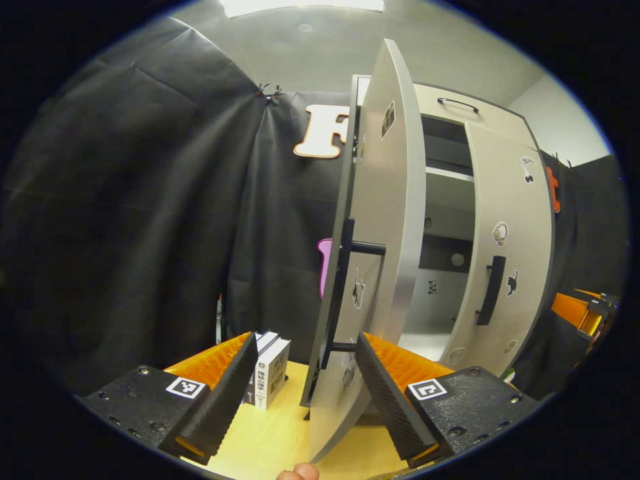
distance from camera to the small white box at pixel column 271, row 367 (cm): 42.1
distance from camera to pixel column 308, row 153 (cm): 72.2
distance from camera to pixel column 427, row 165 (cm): 59.4
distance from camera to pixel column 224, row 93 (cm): 50.0
